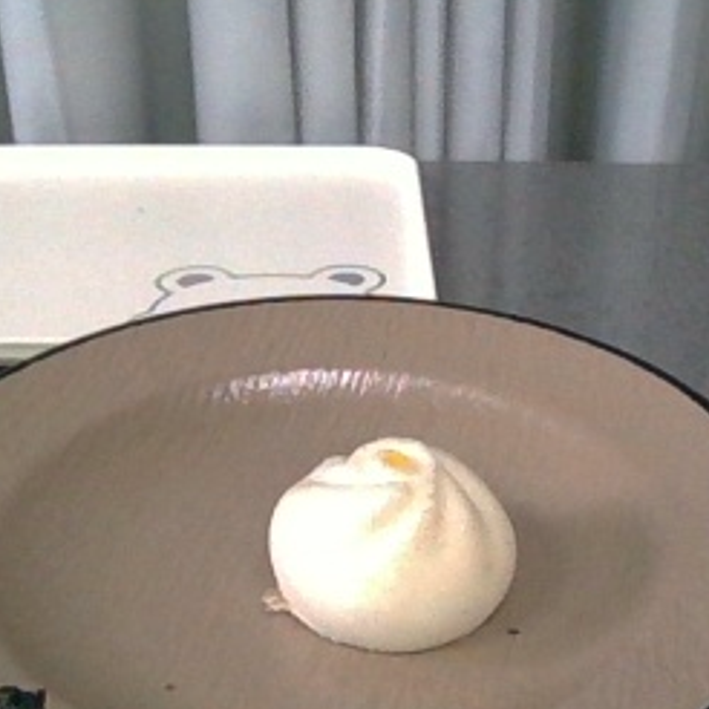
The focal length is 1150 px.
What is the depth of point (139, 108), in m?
0.70
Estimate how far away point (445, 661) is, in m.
0.27
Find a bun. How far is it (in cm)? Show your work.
Pixel: (396, 543)
Edge pixels: (269, 546), (517, 546)
Span in the image = 517 - 269 = 248 px
Physical span ≈ 5.8 cm
Distance = focal length · physical span / span in the image = 1150 · 5.8 / 248 = 26.9 cm
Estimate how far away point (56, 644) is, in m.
0.27
